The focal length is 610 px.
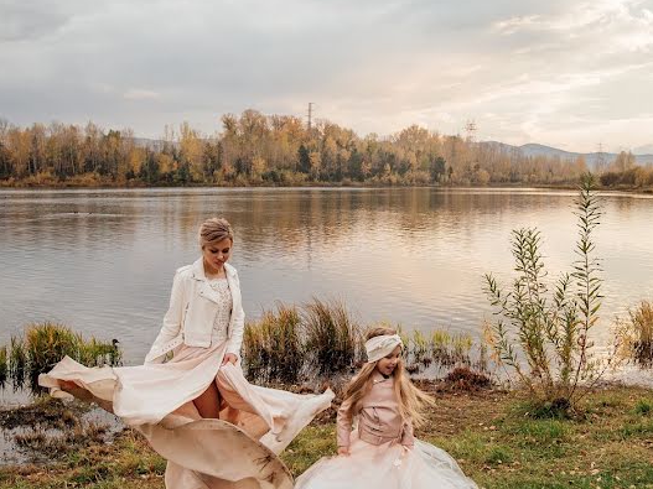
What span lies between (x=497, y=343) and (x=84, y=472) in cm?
1186

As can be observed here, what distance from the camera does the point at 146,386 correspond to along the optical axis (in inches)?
251

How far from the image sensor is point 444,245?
39470mm

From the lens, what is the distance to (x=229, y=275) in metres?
6.89

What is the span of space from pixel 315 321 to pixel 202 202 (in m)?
66.0

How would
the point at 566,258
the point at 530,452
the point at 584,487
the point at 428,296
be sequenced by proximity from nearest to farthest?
the point at 584,487 → the point at 530,452 → the point at 428,296 → the point at 566,258

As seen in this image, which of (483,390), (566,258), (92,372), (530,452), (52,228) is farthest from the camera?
(52,228)

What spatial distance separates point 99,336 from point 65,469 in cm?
1043

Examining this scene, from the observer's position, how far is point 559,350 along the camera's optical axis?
1174 centimetres

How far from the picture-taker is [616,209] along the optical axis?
7057 centimetres

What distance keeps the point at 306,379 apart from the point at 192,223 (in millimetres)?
39927

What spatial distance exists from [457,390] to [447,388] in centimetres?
27

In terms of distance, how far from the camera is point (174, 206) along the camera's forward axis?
7392cm

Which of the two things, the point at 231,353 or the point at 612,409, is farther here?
the point at 612,409

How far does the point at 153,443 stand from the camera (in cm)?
629

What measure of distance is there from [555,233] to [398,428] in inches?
1784

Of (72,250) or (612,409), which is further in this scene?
(72,250)

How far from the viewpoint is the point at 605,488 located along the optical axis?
24.5 ft

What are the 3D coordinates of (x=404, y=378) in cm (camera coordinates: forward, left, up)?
(601, -77, -131)

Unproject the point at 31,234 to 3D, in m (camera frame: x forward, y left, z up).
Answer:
(45.74, 21.02, 0.74)

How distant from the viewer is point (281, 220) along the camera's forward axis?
55.5m

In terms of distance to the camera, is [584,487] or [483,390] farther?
[483,390]

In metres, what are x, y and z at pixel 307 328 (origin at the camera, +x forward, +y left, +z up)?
(17.67, 0.50, -2.40)
